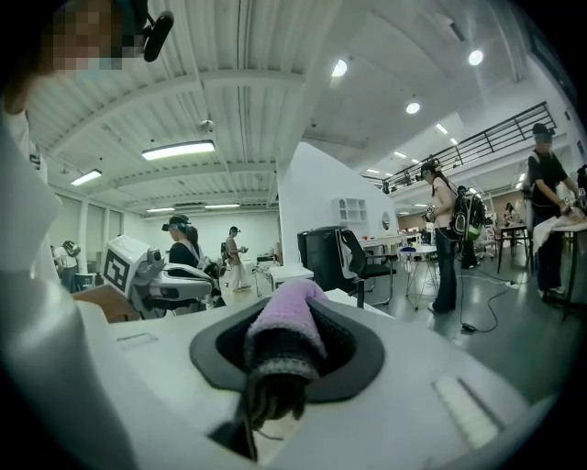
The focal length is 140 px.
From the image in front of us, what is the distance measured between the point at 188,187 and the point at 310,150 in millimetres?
3656

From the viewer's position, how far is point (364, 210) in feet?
11.77

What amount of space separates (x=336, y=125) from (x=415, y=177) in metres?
4.26

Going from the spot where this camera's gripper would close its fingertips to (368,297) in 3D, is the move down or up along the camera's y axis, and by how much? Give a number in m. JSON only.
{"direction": "down", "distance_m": 0.910}

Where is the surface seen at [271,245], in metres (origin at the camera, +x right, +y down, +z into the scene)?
(-0.700, 0.592, 5.419)

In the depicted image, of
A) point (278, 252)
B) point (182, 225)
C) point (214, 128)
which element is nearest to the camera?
point (182, 225)

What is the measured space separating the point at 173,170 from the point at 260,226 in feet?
11.52

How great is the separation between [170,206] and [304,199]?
474.9 centimetres

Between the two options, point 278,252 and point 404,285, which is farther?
point 278,252

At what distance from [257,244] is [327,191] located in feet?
10.86

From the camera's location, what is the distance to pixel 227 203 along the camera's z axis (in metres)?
4.50

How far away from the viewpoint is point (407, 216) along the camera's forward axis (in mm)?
6302

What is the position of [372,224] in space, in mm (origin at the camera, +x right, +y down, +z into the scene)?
(2412, -177, 3680)

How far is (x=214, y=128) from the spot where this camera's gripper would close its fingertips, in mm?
1928

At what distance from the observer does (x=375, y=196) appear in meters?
3.86

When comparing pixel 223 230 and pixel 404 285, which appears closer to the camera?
pixel 404 285

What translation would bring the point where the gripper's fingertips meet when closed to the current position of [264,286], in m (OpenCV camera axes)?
(-0.445, 0.963, 2.277)

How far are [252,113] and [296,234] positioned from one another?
76.83 inches

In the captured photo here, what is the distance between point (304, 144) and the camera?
349.3 centimetres

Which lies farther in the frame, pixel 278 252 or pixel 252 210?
pixel 252 210

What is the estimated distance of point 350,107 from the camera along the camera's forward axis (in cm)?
402.6

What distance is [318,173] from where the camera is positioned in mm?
3447

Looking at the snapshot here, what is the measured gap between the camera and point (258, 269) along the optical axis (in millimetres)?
2413

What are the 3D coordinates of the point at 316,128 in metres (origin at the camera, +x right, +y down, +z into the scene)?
(1.212, -4.519, 5.328)

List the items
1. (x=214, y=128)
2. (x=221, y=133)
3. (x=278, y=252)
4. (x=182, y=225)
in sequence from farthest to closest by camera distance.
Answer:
(x=278, y=252)
(x=221, y=133)
(x=214, y=128)
(x=182, y=225)

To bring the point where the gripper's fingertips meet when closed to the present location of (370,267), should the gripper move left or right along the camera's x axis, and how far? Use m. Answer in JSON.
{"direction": "right", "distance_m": 1.093}

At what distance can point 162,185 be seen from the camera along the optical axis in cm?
295.7
